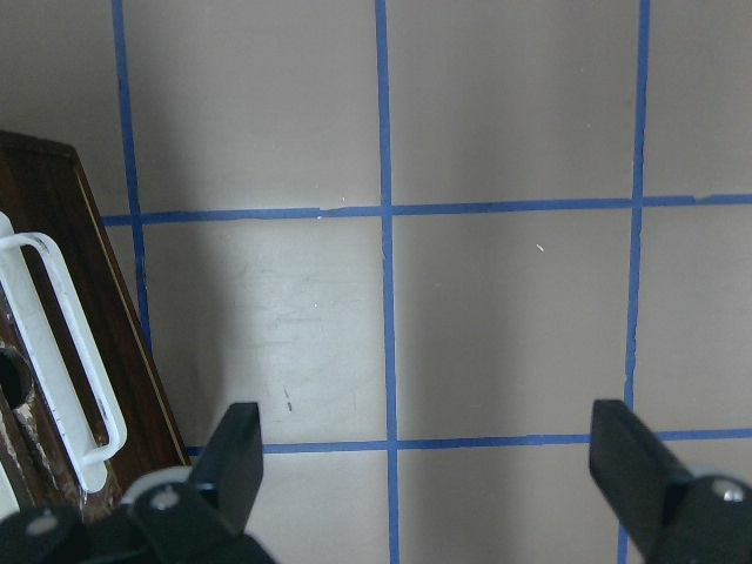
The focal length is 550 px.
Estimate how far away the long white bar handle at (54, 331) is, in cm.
36.7
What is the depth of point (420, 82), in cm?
49.9
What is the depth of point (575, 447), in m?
0.557
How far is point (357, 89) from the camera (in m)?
0.499
